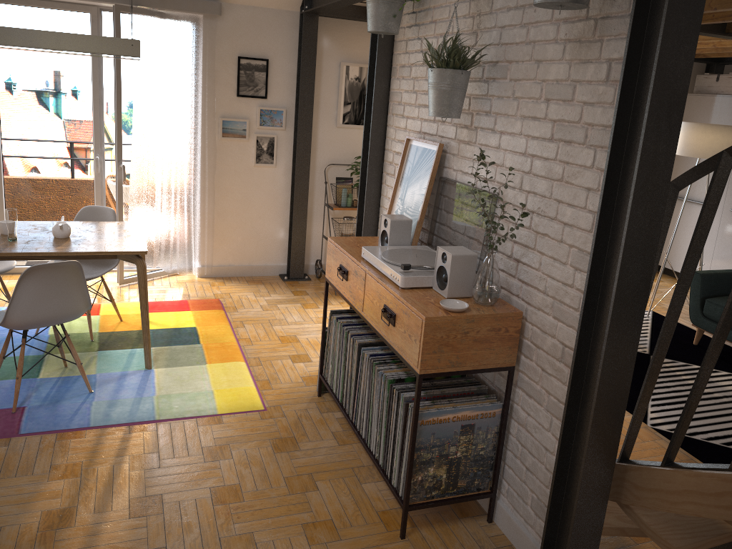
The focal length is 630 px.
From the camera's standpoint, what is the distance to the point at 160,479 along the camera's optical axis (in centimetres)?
284

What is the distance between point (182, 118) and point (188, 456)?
3.16m

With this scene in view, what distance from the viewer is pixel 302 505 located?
2.74 m

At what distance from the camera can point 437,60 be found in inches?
105

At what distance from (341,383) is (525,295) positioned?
1228 millimetres

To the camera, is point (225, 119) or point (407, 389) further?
point (225, 119)

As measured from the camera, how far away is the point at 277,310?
507 cm

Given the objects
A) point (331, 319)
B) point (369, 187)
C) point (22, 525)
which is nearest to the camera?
point (22, 525)

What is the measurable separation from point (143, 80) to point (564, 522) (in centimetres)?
441

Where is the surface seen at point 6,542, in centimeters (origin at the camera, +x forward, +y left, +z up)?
(239, 135, -111)

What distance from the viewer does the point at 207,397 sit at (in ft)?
11.7

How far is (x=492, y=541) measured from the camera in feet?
8.56

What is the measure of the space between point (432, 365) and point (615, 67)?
123cm

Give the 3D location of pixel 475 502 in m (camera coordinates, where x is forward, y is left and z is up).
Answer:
(2.86, -0.49, -1.15)

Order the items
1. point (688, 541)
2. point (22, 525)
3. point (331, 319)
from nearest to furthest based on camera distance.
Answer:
point (688, 541), point (22, 525), point (331, 319)

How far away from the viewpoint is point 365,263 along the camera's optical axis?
301 cm

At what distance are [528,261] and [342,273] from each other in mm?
1024

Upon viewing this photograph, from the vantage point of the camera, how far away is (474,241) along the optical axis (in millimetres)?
2846

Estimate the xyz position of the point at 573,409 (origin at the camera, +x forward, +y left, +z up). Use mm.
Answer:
(2162, -709, -554)

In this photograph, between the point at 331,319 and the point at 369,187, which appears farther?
the point at 369,187

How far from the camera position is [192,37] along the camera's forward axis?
5.20 m

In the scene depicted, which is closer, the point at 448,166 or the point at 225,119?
the point at 448,166

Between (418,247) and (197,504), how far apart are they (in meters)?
1.54
